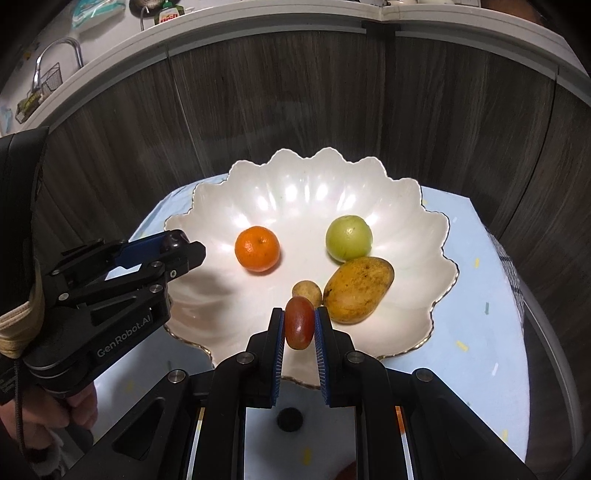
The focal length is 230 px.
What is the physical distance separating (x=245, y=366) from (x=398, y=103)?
1.786ft

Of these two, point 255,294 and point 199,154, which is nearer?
point 255,294

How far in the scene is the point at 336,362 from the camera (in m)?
0.079

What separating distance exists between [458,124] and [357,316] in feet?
1.209

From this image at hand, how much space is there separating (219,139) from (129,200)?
0.248 metres

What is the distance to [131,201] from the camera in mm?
404

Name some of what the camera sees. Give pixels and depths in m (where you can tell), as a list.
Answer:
- light blue cloth [488,295]: 0.189 m
- small brown fruit [307,291]
- green fruit [348,238]: 0.209 m
- white scalloped bowl [307,192]: 0.295 m
- yellow mango [358,290]: 0.177 m
- red oval fruit [299,322]: 0.113 m

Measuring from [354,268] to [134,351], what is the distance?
25.3 centimetres

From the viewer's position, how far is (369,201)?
0.265 metres

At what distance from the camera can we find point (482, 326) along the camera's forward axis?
0.170 m

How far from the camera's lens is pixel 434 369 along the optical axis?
15.8 centimetres

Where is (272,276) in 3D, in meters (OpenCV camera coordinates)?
(-0.028, 0.024, 0.237)

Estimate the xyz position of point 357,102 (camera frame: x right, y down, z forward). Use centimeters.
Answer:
(13.3, -34.4, 42.2)

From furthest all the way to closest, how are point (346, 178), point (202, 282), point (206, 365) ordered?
point (346, 178) > point (202, 282) > point (206, 365)

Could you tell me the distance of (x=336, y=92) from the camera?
39.2 centimetres

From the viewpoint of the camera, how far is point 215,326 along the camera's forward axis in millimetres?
186

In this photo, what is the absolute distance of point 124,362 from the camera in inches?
7.07

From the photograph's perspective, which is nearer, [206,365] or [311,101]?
[206,365]
